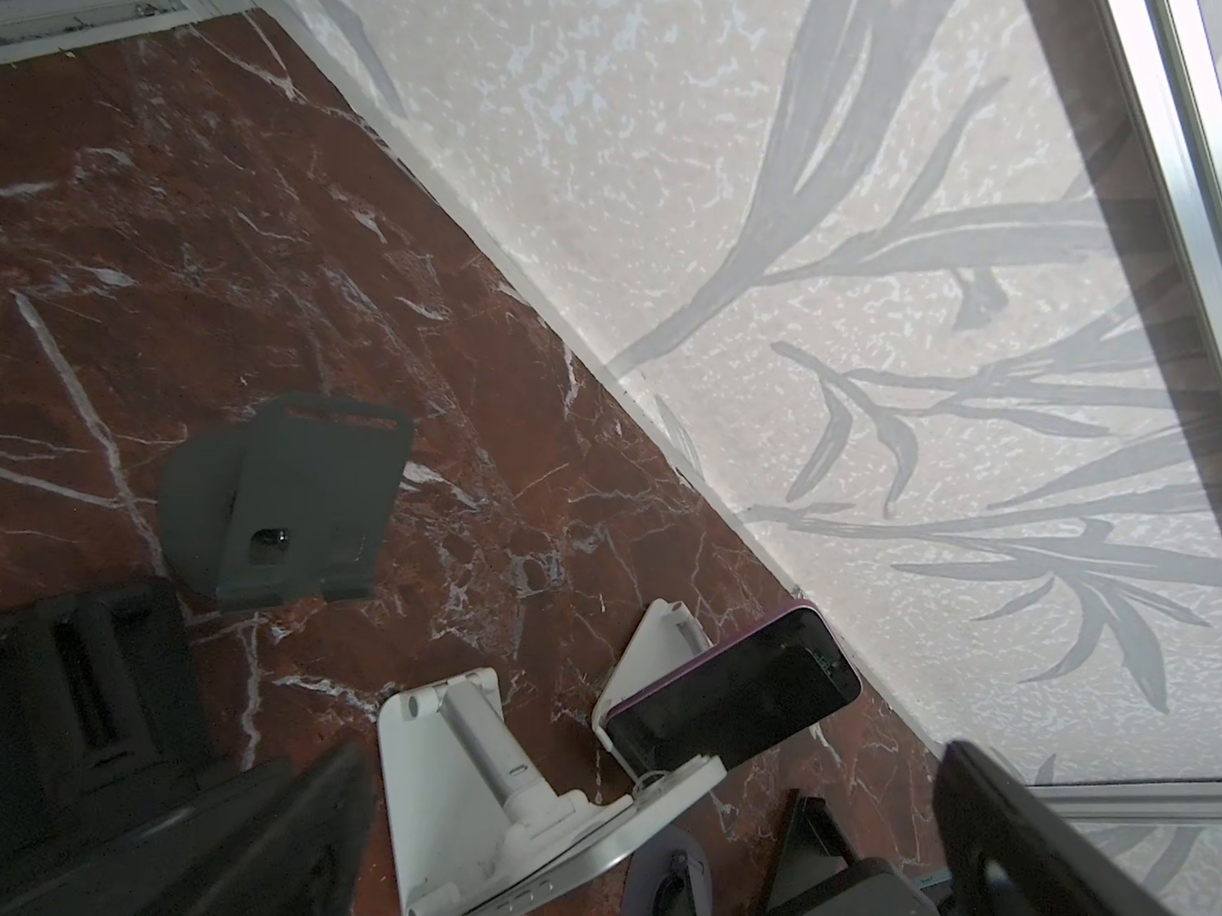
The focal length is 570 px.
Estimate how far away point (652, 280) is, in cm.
46.5
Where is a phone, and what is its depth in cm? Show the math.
Pixel: (773, 680)
Edge pixels: (627, 761), (838, 644)
Span in the image = sqrt((838 - 627)**2 + (761 - 644)**2) = 241 px
Physical span ~ 14.4 cm
Depth = focal length * physical span / span in the image = 570 * 14.4 / 241 = 34.1 cm
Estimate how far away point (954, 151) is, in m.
0.357
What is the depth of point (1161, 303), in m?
0.382
